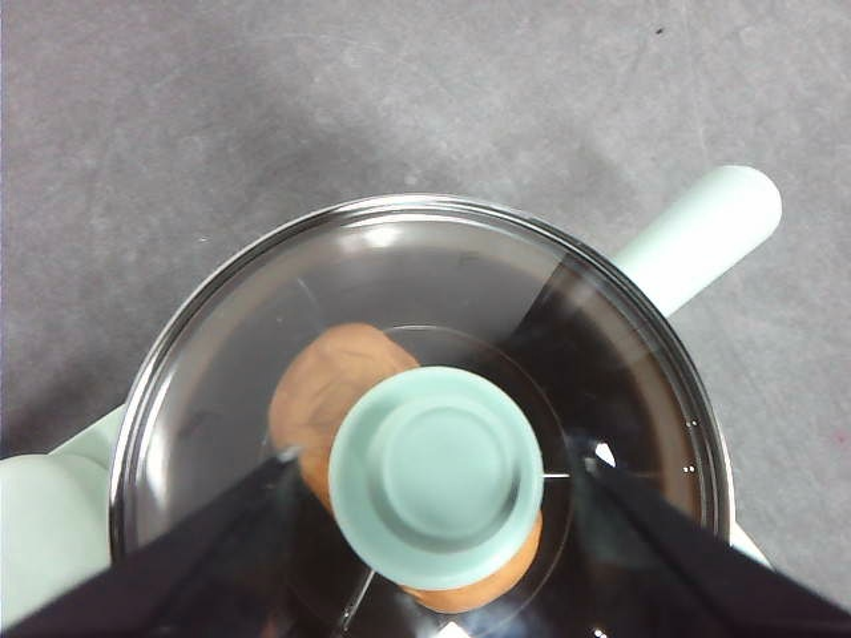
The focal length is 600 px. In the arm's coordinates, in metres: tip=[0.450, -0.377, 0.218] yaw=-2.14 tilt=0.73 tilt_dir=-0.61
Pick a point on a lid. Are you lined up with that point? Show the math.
Lid: at (419, 424)
Going straight down, the gripper lands at: (440, 464)
Offset right in the picture ≈ -0.004 m
Offset up in the picture ≈ 0.007 m
Picture right, in the arm's axes = (cos(yaw), sin(yaw)) = (cos(-2.14), sin(-2.14)) = (-0.539, -0.842)
Picture up, in the arm's axes = (-sin(yaw), cos(yaw)) = (0.842, -0.539)
Move = offset right · picture right + offset up · picture up = -0.004 · (-0.539, -0.842) + 0.007 · (0.842, -0.539) = (0.008, 0.000) m
New position = tip + move = (0.450, -0.377) + (0.008, 0.000) = (0.458, -0.377) m
Distance to move = √(0.008² + 0.000²) = 0.008 m
Lined up (within 0.02 m)? 0.008 < 0.02, so yes
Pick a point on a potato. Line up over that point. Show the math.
Potato: at (333, 400)
Going straight down, the gripper lands at: (440, 464)
Offset right in the picture ≈ -0.028 m
Offset up in the picture ≈ 0.022 m
Picture right, in the arm's axes = (cos(yaw), sin(yaw)) = (cos(-2.14), sin(-2.14)) = (-0.539, -0.842)
Picture up, in the arm's axes = (-sin(yaw), cos(yaw)) = (0.842, -0.539)
Move = offset right · picture right + offset up · picture up = -0.028 · (-0.539, -0.842) + 0.022 · (0.842, -0.539) = (0.034, 0.012) m
New position = tip + move = (0.450, -0.377) + (0.034, 0.012) = (0.484, -0.365) m
Distance to move = √(0.034² + 0.012²) = 0.036 m
Lined up before moving (within 0.02 m)? 0.036 ≥ 0.02, so no
